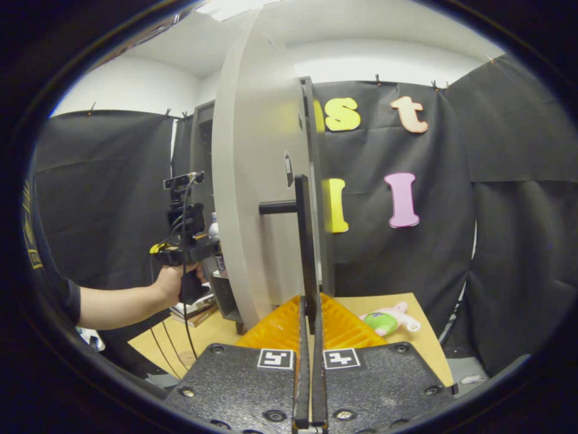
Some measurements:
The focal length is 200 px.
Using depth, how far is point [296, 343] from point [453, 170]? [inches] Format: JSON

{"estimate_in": 43.6}

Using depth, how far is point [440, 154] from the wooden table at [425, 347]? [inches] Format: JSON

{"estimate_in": 39.2}

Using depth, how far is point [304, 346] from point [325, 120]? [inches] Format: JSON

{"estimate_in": 42.5}

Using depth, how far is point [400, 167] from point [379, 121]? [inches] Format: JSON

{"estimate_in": 12.1}

